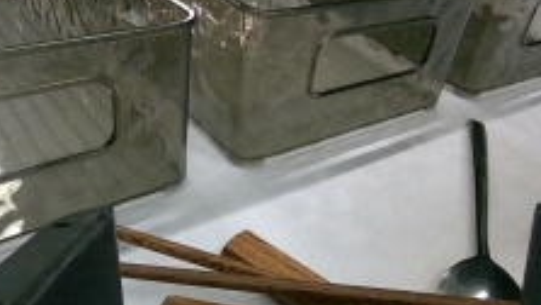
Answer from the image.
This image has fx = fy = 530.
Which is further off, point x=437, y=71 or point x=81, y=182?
point x=437, y=71
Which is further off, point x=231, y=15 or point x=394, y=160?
point x=394, y=160
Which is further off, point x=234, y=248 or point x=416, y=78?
point x=416, y=78
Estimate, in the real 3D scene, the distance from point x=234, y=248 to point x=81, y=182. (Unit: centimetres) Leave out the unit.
6.3
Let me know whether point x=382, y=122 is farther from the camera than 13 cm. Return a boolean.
True
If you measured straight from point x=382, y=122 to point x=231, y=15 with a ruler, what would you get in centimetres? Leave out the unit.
11.9
